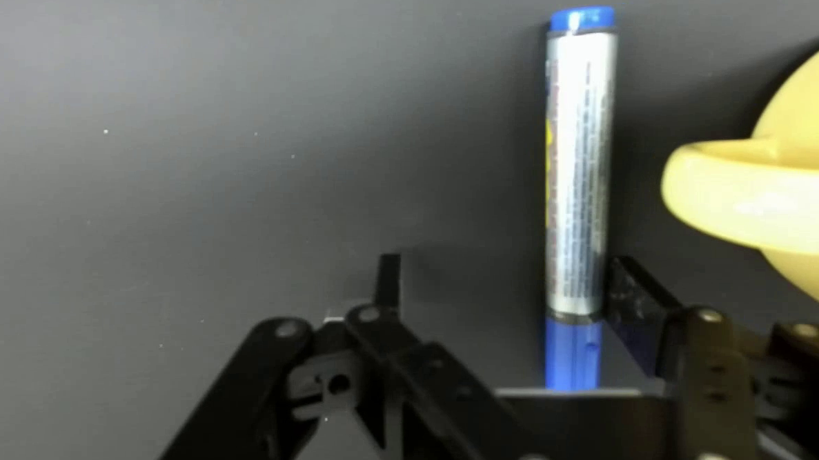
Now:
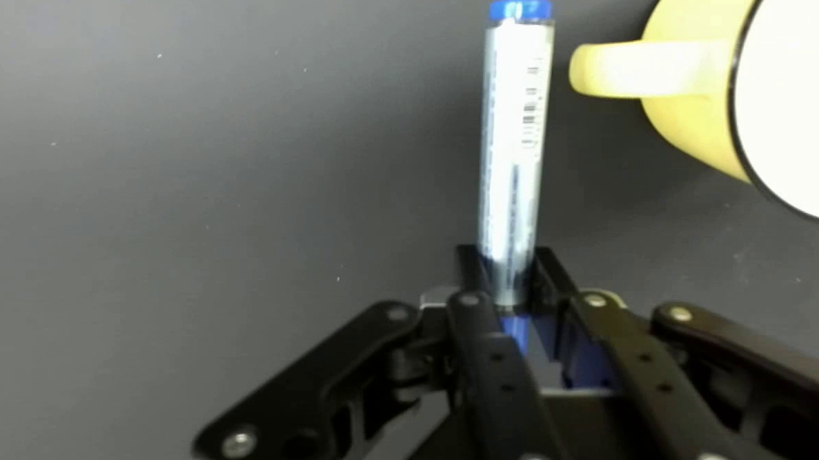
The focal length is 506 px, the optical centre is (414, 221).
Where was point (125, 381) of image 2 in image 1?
out of view
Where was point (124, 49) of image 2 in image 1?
[60, 122]
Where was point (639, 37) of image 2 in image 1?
[748, 133]
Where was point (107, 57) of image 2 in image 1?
[39, 131]
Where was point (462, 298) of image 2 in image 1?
on the gripper
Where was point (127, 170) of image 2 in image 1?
[63, 269]
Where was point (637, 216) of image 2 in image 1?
hidden
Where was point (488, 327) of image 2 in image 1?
on the gripper
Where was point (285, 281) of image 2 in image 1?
hidden
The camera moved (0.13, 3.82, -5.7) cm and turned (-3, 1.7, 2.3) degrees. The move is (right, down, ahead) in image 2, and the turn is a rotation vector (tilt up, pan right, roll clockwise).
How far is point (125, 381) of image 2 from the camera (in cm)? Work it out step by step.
Same point in image 1: out of view, so can't triangulate
Depth by eye ≈ 28.6 cm
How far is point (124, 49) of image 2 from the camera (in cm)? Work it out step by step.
Same point in image 1: (60, 122)
Lens distortion: small
Without the rotation = (60, 122) rotated by (3, -1.7, -2.3) degrees = (29, 107)
Disparity in x = 29 − 124 = -95 px
Pixels from centre = 29 − 414 = -385 px
Depth = (focal length × move right − pixels from centre × move ahead) / disparity = (506 × 0.13 − (-385) × (-5.7)) / (-95) = (65.78 − 2194.5) / (-95) = -2128.72 / (-95) = 22.4 cm
